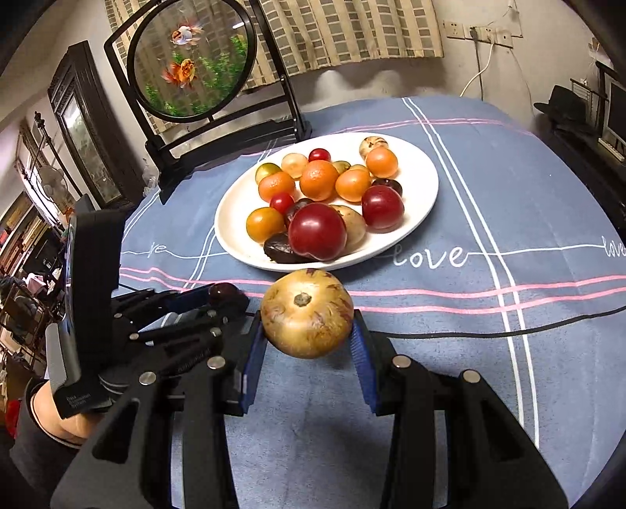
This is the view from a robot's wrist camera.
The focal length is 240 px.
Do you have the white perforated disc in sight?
no
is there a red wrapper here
no
Camera distance of the tan round fruit at <307, 313>, in mm? Tell me briefly.
The tan round fruit at <307, 313> sits about 107 millimeters away.
